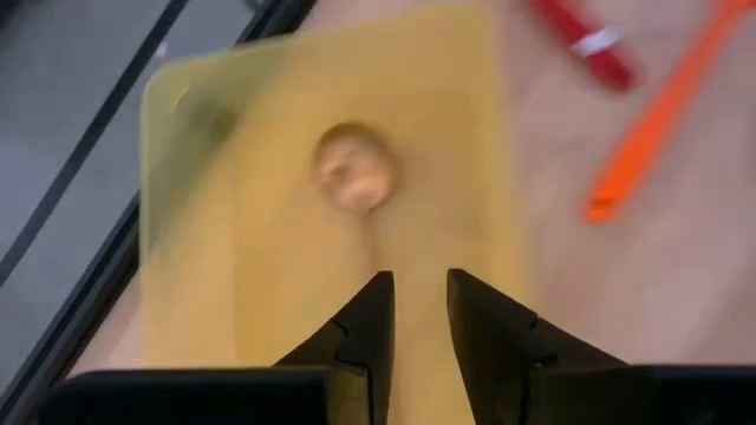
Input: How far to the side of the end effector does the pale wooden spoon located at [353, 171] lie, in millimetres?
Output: It comes to 28 millimetres to the left.
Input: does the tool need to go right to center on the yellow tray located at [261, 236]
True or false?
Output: false
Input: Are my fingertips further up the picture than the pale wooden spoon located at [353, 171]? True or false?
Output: False.
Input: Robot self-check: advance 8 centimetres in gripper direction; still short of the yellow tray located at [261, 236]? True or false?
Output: true
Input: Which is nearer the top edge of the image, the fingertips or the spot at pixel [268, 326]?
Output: The fingertips are nearer the top of the image than the spot at pixel [268, 326].
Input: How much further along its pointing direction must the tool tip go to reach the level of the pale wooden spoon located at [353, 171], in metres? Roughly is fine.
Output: 0.14 metres more.
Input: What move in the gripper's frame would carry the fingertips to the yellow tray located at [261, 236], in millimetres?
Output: It's 91 millimetres to the left, 45 millimetres down and 140 millimetres forward in the gripper's frame.
